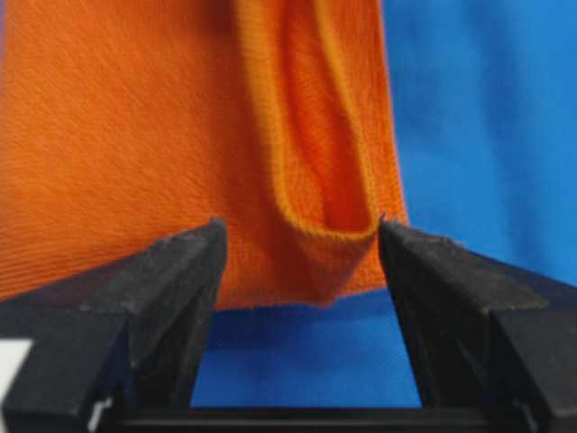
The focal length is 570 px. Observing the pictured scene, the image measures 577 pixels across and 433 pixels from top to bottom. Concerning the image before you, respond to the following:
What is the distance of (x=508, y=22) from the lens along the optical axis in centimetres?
21.6

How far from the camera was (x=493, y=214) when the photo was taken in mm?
198

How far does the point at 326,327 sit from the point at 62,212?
0.318 ft

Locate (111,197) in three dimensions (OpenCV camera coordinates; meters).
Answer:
(-0.057, -0.005, 0.197)

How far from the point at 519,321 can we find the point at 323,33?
13.5 cm

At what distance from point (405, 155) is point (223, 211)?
6.7cm

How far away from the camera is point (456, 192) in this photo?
0.654 feet

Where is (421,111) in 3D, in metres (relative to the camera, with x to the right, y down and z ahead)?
(0.052, -0.037, 0.207)

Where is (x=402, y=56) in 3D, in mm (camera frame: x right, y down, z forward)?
(46, -58, 213)

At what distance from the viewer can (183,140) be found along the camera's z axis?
20.3cm

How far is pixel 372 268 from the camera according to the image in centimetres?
18.8

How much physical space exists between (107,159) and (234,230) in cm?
5.3

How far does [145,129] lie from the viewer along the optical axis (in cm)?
20.6

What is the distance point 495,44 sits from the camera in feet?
0.702

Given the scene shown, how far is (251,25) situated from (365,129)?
5.2 cm

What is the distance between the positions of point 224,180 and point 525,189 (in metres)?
0.105

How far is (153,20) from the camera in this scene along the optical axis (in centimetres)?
21.6

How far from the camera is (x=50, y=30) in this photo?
21.6 centimetres
